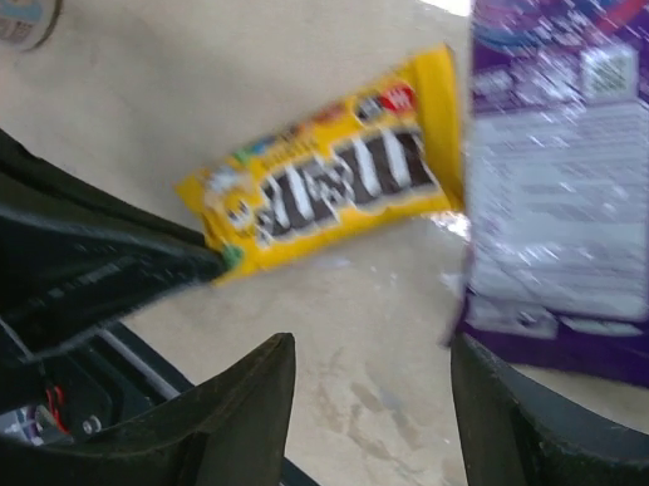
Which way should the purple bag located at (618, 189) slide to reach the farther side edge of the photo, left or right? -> Left.
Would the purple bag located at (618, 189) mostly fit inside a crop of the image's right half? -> Yes.
